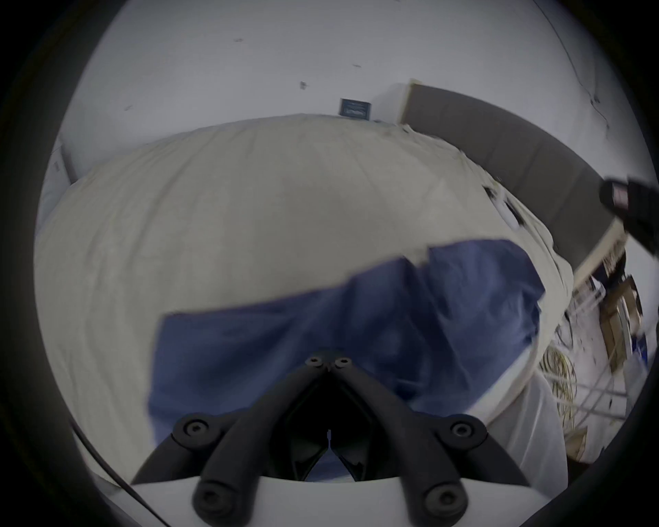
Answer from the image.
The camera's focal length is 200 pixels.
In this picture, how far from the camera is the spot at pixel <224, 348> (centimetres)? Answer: around 12.5 centimetres
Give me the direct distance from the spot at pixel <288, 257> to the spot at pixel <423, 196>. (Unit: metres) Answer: around 0.282 metres
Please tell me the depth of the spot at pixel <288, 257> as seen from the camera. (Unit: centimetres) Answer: around 19.9 centimetres
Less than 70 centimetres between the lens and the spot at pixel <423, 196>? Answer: yes
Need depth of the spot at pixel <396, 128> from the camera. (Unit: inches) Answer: around 30.1 inches
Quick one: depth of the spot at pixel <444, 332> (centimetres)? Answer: around 15.3 centimetres
